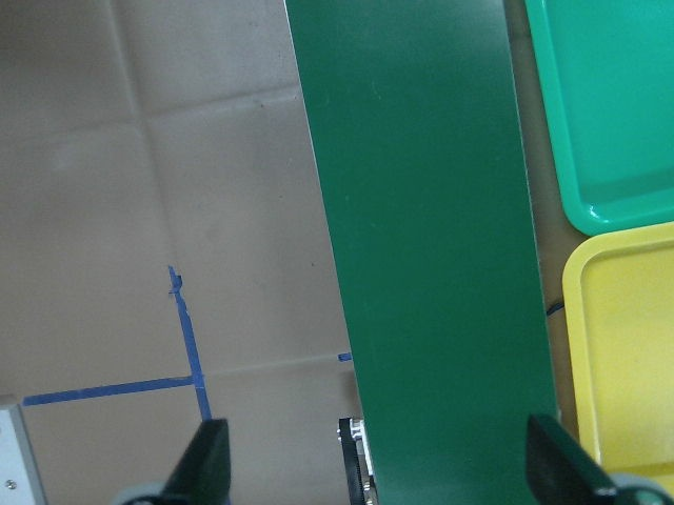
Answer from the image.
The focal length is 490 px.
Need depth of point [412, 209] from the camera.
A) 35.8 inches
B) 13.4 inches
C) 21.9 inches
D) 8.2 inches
B
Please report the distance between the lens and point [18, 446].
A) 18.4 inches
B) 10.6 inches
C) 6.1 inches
A
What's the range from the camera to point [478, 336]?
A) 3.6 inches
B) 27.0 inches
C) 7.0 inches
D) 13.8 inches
D
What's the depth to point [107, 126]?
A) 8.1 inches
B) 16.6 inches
B
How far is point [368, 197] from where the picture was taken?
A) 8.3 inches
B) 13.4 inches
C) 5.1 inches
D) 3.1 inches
B
